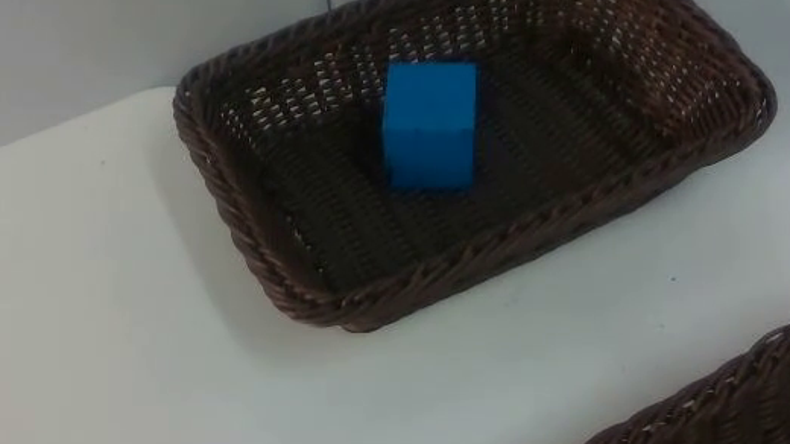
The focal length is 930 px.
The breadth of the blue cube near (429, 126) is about 4.8 cm.
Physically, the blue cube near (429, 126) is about 6.9 cm in length.
